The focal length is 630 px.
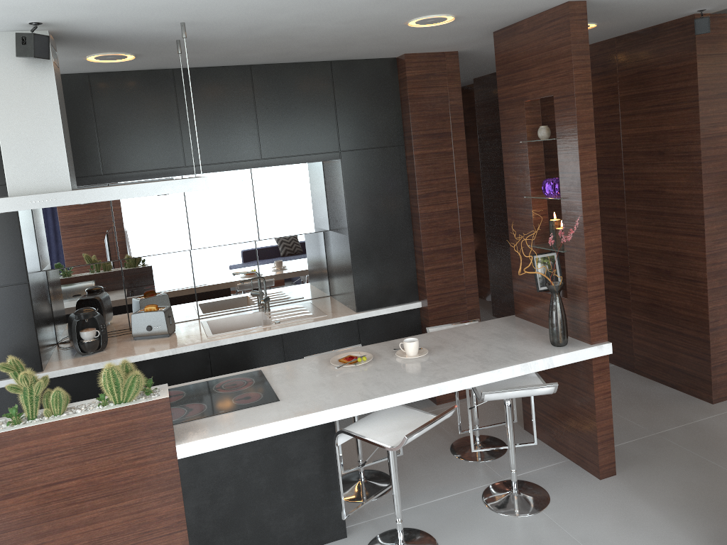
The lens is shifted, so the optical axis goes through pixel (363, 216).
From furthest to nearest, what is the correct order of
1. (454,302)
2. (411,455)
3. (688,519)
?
(454,302) → (411,455) → (688,519)

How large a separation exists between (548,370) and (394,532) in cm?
132

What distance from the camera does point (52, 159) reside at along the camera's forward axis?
2.72 metres

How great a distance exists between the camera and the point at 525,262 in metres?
3.84

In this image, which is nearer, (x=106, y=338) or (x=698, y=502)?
(x=698, y=502)

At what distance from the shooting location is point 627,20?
12.9 feet

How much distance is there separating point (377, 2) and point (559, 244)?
66.2 inches

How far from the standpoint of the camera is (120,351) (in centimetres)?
413

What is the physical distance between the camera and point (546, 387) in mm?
3012

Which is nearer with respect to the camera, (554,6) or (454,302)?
(554,6)

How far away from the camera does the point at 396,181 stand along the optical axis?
14.9 ft

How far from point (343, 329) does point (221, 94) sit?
1830 millimetres

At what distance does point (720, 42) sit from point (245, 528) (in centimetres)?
398

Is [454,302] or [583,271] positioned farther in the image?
[454,302]

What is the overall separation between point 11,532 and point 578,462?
112 inches

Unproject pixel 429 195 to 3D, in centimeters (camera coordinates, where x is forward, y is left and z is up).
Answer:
(449, -48, 15)

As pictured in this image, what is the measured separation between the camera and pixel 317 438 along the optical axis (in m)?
3.05

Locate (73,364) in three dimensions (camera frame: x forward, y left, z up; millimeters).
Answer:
(3949, 1826, -931)

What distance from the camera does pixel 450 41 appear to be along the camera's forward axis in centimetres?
405

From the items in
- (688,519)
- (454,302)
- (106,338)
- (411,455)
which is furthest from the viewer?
(454,302)

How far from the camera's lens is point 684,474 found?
3.39 meters

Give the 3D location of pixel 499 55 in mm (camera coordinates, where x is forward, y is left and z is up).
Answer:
(3814, -827, 979)

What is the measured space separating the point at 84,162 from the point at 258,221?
1.32 m
